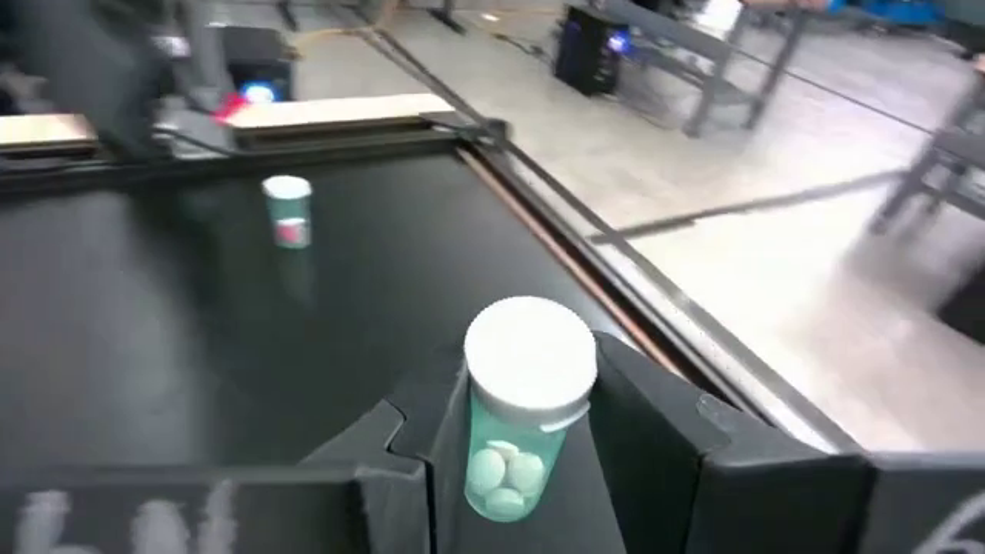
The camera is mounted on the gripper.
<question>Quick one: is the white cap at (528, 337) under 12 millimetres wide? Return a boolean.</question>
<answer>false</answer>
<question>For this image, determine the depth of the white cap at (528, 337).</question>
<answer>about 98 millimetres</answer>
